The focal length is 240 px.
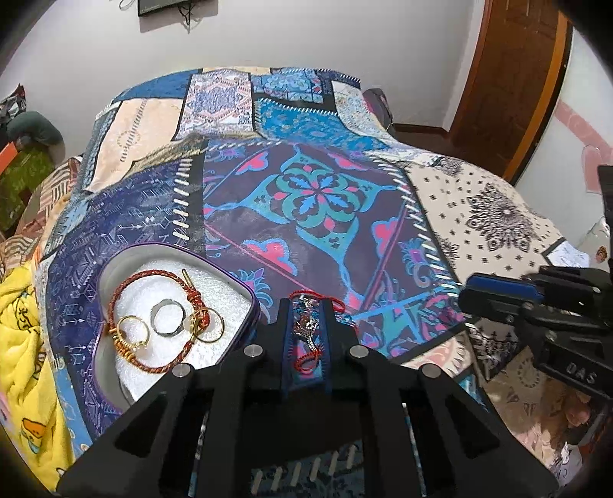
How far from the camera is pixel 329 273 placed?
16.2 cm

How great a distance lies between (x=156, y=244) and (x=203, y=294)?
0.043 meters

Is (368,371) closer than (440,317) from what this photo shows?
Yes

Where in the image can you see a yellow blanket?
[23,344]

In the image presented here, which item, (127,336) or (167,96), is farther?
(167,96)

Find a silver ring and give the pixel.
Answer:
[167, 316]

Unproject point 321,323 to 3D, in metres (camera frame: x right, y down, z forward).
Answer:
(0.006, 0.035, 0.105)

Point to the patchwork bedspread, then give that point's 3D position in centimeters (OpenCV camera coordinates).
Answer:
(306, 199), at (-0.1, -3.7, 18.3)

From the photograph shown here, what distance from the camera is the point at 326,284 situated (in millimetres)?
158

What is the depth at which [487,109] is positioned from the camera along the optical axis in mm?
1198

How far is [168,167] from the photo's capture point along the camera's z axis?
190 millimetres

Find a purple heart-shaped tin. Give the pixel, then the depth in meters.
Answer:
(245, 295), 0.115 meters

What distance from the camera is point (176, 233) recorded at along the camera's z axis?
159 mm

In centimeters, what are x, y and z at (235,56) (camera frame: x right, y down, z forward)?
(-39.1, -102.4, 91.3)

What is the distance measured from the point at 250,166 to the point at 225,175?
0.078 ft

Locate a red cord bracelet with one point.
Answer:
(127, 285)

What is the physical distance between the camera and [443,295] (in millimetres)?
166

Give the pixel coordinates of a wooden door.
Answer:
(513, 77)

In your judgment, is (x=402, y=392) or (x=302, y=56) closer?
(x=402, y=392)

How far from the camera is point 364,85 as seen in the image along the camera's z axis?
1285mm

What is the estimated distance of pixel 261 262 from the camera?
160 millimetres

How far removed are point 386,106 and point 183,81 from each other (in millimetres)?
1252

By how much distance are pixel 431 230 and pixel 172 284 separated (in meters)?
0.215
